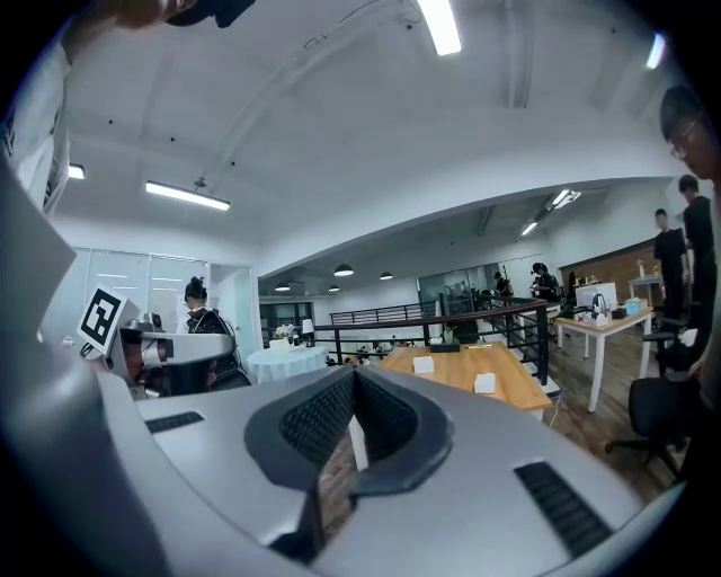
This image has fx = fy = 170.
I need to know: is the point at column 254, row 243 nearer the camera than the point at column 273, row 165 is? Return JSON. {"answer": false}
camera distance: the point at column 450, row 276 less than the point at column 438, row 371? Return JSON. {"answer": false}
Depth to the point at column 468, row 248, please. Give it in m. Return JSON. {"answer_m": 5.38}
Please determine how far apart the point at column 468, row 248 and the point at column 254, row 243 are. Give it in m. Return JSON. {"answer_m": 6.58}
Please report the distance between the lens and the point at column 248, row 333. Give it in m. Return JSON. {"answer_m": 3.39}
In this picture, how far from the camera is the point at column 436, row 361? Give it in m. Return JSON. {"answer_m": 1.16}
